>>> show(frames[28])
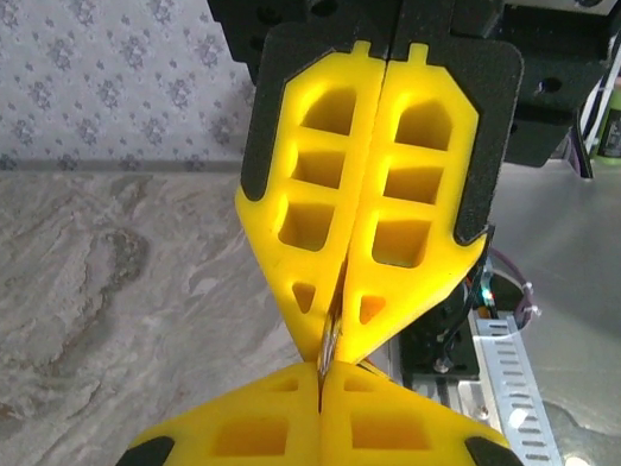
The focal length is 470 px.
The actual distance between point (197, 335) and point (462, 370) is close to 0.258 m.
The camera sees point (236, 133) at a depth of 0.757 m.
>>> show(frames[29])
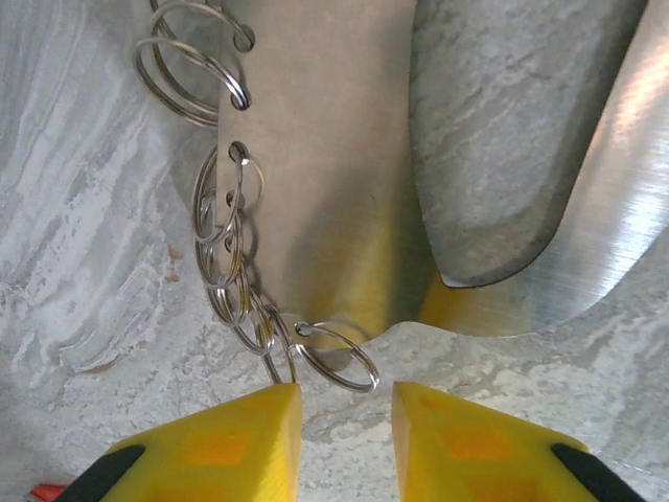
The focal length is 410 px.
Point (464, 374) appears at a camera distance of 0.092 m.
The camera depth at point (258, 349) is 0.111 m.
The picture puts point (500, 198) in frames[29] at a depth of 0.075 m.
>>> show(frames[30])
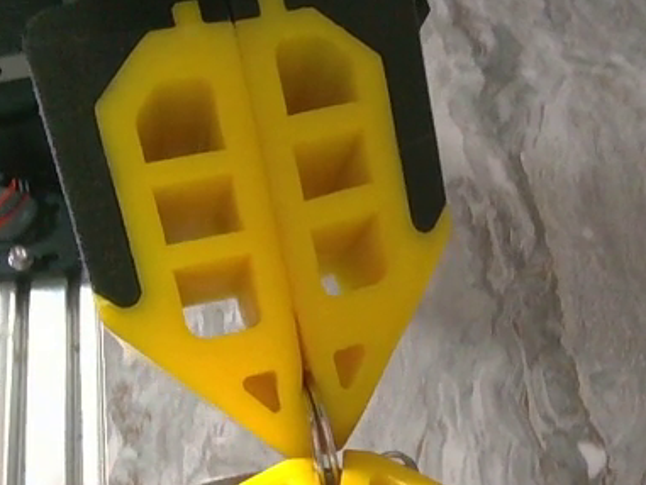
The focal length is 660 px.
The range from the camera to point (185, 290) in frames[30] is 0.093 m.
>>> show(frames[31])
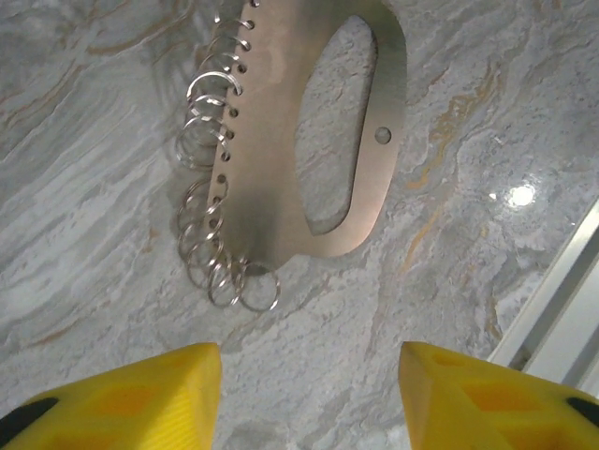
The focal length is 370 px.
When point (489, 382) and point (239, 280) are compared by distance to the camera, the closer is point (489, 382).
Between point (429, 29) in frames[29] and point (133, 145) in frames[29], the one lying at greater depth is point (133, 145) in frames[29].
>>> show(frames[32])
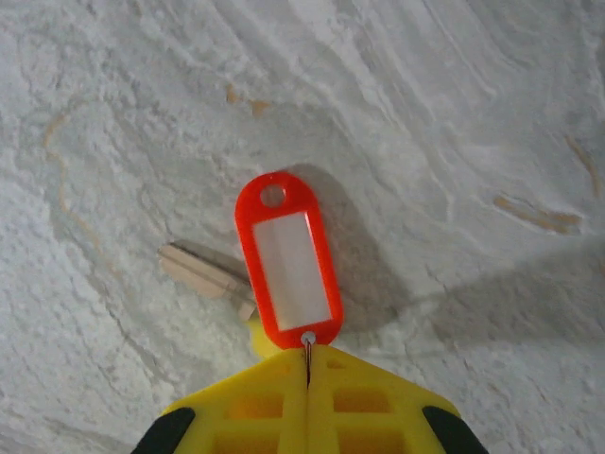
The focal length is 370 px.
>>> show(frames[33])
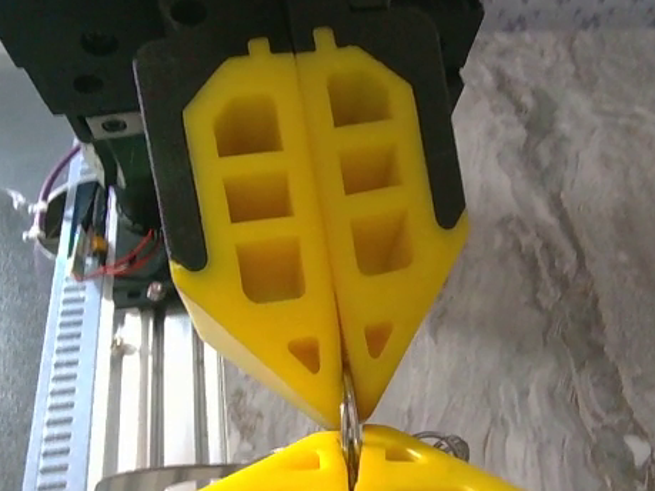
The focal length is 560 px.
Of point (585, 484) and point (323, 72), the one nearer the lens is point (323, 72).
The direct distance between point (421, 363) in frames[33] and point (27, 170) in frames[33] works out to 0.398 m.
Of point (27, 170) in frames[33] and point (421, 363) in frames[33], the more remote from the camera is point (27, 170) in frames[33].
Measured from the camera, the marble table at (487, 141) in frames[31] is 0.181 m away.
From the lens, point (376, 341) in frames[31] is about 0.177 m away.
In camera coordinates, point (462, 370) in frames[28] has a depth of 0.425 m.
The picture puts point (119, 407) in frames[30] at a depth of 0.383 m.
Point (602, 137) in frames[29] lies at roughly 0.066 m from the camera.
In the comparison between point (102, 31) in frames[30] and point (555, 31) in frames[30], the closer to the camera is point (102, 31) in frames[30].
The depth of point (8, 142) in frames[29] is 0.112 m.
